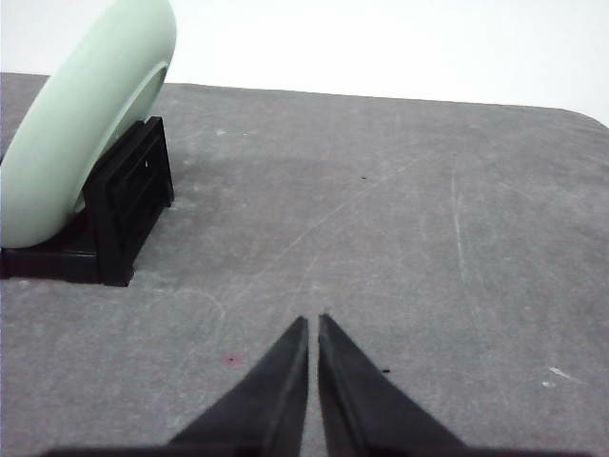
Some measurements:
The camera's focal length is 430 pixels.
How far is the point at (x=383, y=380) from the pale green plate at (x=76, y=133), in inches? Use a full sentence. The actual distance between the point at (x=383, y=380) and the pale green plate at (x=76, y=133) is close to 7.8 inches.
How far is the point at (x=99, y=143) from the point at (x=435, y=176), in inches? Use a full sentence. The actual distance between the point at (x=99, y=143) and the point at (x=435, y=176) is close to 13.4 inches.
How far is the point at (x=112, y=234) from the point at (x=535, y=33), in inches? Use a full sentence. The actual distance between the point at (x=112, y=234) and the point at (x=535, y=33) is close to 25.4 inches.
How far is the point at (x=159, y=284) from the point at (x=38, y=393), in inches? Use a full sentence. The actual distance between the point at (x=159, y=284) and the point at (x=38, y=393) is close to 3.8 inches.
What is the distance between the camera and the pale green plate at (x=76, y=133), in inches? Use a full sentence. The z-distance from the camera to the pale green plate at (x=76, y=133) is 8.5 inches.
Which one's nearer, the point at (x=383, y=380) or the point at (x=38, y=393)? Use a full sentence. Of the point at (x=383, y=380) and the point at (x=38, y=393), the shallower in depth is the point at (x=383, y=380).
